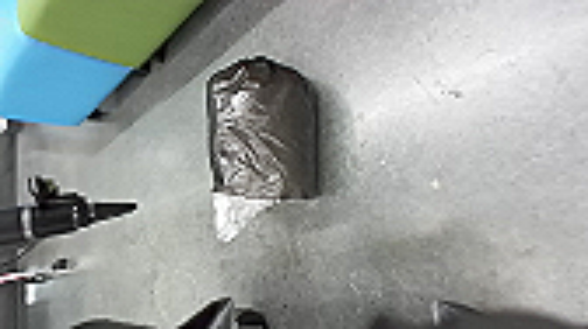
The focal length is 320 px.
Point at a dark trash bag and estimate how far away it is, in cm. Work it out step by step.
Position in the image: (260, 92)
Opposite edges: (262, 57), (262, 197)
Size in pixels = 197 − 57 = 140 px
Real size ≈ 30.3 cm
Depth = focal length × real size / size in pixels = 320 × 30.3 / 140 = 69.3 cm
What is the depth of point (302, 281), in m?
0.796
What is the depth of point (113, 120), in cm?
151.2
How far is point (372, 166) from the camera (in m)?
0.703
